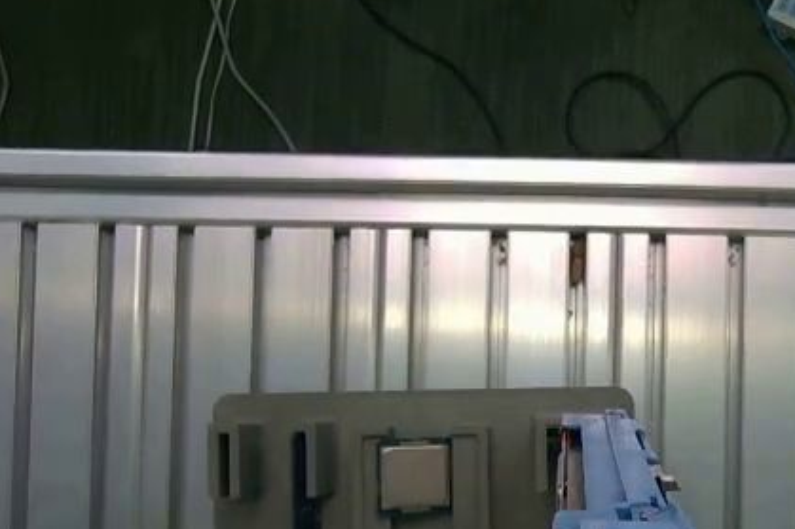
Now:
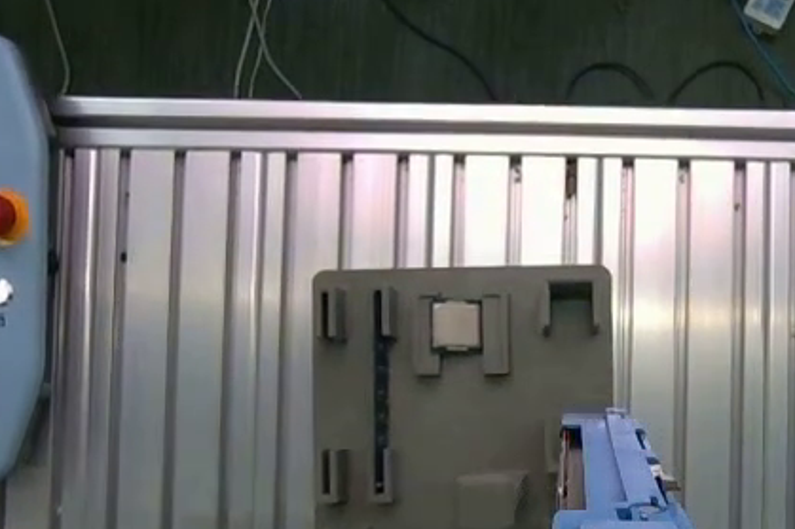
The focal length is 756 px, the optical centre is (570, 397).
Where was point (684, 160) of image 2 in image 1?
[734, 235]
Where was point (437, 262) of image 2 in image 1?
[390, 376]
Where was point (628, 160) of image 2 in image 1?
[658, 235]
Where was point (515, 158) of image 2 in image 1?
[498, 232]
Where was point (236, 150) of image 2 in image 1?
[108, 222]
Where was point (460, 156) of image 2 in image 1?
[421, 230]
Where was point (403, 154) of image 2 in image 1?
[341, 228]
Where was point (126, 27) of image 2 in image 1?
[72, 31]
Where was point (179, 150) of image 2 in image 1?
[28, 222]
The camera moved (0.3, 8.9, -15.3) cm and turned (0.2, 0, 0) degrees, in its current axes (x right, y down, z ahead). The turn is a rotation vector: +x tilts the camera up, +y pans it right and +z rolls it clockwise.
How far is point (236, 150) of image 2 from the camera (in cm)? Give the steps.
Same point in image 1: (108, 222)
Lens distortion: small
Corrected for the turn = (108, 222) rotated by (-0.2, 0, 0) degrees = (108, 225)
Disparity in x = 108 - 236 = -128 px
Pixels from centre = 108 - 570 = -462 px
Depth = (focal length * move right - pixels from centre * move ahead) / disparity = (756 * 0.3 - (-462) * (-15.3)) / (-128) = (226.8 - 7068.6) / (-128) = -6841.8 / (-128) = 53.5 cm
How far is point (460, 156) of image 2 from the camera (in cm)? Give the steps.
Same point in image 1: (421, 230)
Lens distortion: small
Corrected for the turn = (421, 230) rotated by (-0.2, 0, 0) degrees = (421, 233)
Disparity in y = 233 - 156 = 77 px
Pixels from centre = 233 - 397 = -164 px
Depth = (focal length * move down - pixels from centre * move ahead) / disparity = (756 * 8.9 - (-164) * (-15.3)) / 77 = (6728.4 - 2509.2) / 77 = 4219.2 / 77 = 54.8 cm
